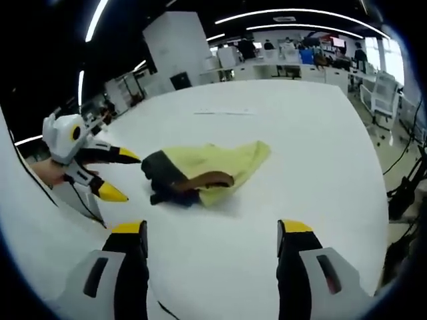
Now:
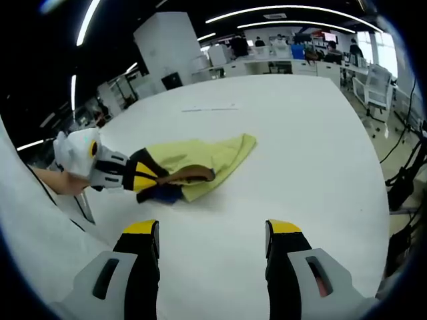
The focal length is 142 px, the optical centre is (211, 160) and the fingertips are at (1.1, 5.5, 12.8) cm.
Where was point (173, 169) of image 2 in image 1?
[192, 174]
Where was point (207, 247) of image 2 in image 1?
[222, 249]
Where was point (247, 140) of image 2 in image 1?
[261, 148]
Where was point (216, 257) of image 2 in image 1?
[231, 259]
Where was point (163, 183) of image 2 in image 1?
[185, 188]
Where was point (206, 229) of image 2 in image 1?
[222, 233]
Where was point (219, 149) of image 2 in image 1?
[238, 156]
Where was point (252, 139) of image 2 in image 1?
[266, 147]
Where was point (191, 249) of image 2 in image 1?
[206, 252]
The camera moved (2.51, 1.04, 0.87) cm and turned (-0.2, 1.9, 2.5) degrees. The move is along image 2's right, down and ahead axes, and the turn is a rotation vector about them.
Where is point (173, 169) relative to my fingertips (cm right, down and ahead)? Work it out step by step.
In image 1: (192, 174)
Lens distortion: small
Without the rotation = (192, 174) rotated by (0.2, -1.9, -2.5) degrees = (188, 174)
Disparity in x = 188 - 173 = 15 px
Pixels from centre = 188 - 211 = -23 px
Depth = (focal length * move right - pixels from centre * move ahead) / disparity = (142 * 2.51 - (-23) * 0.87) / 15 = (356.42 - (-20.01)) / 15 = 376.43 / 15 = 25.1 cm
Right of the camera ~ -6.8 cm
Down from the camera ~ 1.8 cm
From the fingertips = (right, down, depth) - fingertips = (-6.8, 1.8, 25.1) - (1.1, 5.5, 12.8) = (-7.9, -3.7, 12.3) cm
Between the fingers? no
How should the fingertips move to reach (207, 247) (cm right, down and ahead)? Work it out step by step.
In image 1: (222, 249)
Lens distortion: too large to triangulate
Depth by eye ~ 17.8 cm
Right of the camera ~ -0.6 cm
Down from the camera ~ 12.6 cm
From the fingertips = (right, down, depth) - fingertips = (-0.6, 12.6, 17.8) - (1.1, 5.5, 12.8) = (-1.7, 7.1, 5.0) cm
Between the fingers? no
